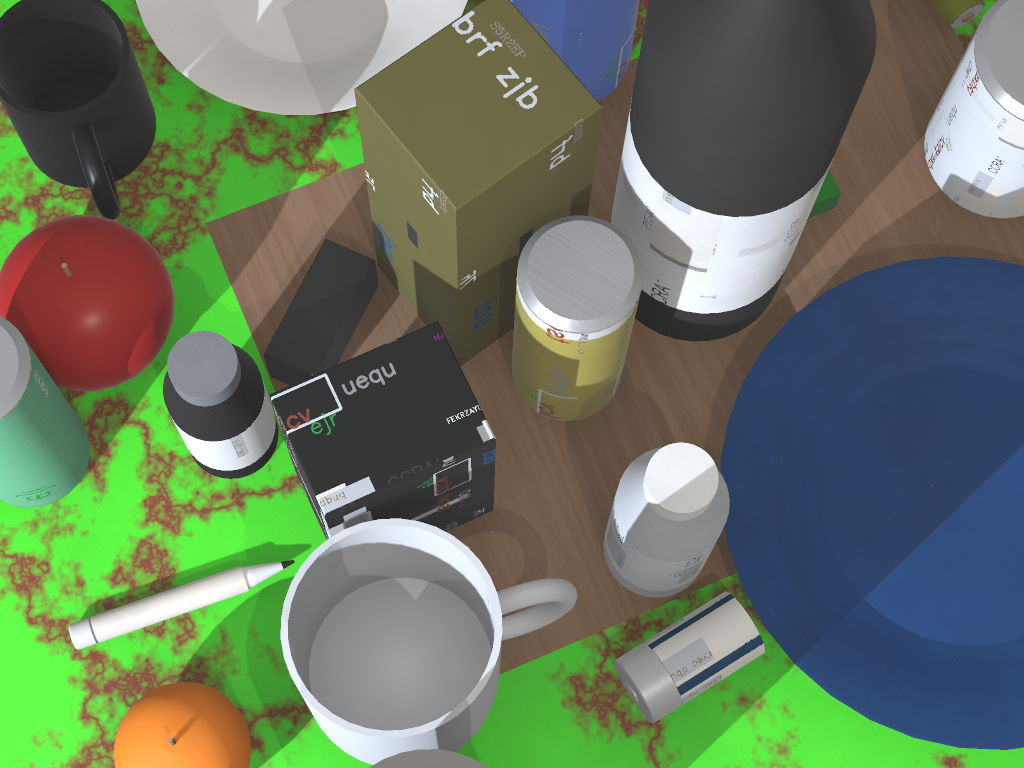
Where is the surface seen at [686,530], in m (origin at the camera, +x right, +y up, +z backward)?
(0.073, -0.061, -0.792)

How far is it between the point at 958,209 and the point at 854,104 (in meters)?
0.244

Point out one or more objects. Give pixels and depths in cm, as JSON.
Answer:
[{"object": "can", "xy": [574, 315], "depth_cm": 78.7}, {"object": "bottle", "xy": [665, 519], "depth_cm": 78.8}]

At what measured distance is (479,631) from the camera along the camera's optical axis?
87.6 cm

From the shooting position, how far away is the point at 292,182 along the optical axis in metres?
0.949

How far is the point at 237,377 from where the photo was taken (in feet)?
2.662

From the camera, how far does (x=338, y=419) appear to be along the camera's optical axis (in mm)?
785

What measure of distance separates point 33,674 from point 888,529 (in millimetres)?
404

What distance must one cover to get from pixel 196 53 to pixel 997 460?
1.455 ft

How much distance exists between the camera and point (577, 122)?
2.459ft

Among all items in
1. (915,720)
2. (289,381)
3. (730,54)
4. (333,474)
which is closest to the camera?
(730,54)

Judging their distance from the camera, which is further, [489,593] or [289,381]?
[289,381]

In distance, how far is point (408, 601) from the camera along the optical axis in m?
0.880

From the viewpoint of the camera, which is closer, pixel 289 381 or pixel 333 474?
pixel 333 474

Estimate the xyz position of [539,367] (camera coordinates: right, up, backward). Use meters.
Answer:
(0.012, 0.007, -0.847)

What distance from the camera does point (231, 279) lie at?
3.059ft

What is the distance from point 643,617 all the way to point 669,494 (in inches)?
5.02

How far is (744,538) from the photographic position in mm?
875
